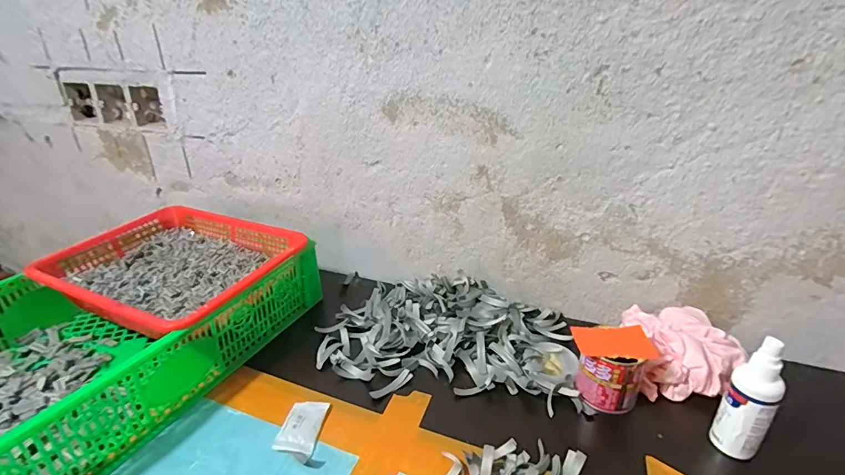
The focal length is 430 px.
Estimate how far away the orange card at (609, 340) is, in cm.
47.1
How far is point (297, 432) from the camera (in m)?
0.445
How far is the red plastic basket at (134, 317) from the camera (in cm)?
60.1
